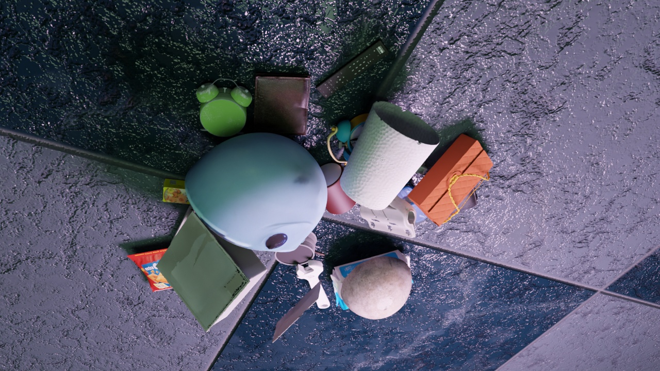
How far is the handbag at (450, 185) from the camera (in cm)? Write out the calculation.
Edge pixels: (482, 147), (423, 213)
True size across the line of sight ≈ 18.2 cm
Size in pixels = sqrt((482 - 423)^2 + (213 - 147)^2) = 89 px
Focal length ≈ 470 px
Depth = focal length * true size / size in pixels = 470 * 18.2 / 89 = 96.1 cm
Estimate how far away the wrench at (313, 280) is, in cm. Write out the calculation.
Edge pixels: (312, 259), (320, 308)
True size across the line of sight ≈ 12.6 cm
Size in pixels = sqrt((320 - 312)^2 + (308 - 259)^2) = 50 px
Depth = focal length * true size / size in pixels = 470 * 12.6 / 50 = 118.4 cm
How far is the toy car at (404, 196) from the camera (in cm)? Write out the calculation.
Edge pixels: (404, 186), (419, 223)
True size across the line of sight ≈ 9.0 cm
Size in pixels = sqrt((419 - 404)^2 + (223 - 186)^2) = 40 px
Depth = focal length * true size / size in pixels = 470 * 9.0 / 40 = 105.8 cm
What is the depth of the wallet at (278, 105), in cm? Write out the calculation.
Edge pixels: (283, 76), (283, 134)
True size across the line of sight ≈ 10.5 cm
Size in pixels = 134 - 76 = 58 px
Depth = focal length * true size / size in pixels = 470 * 10.5 / 58 = 85.1 cm
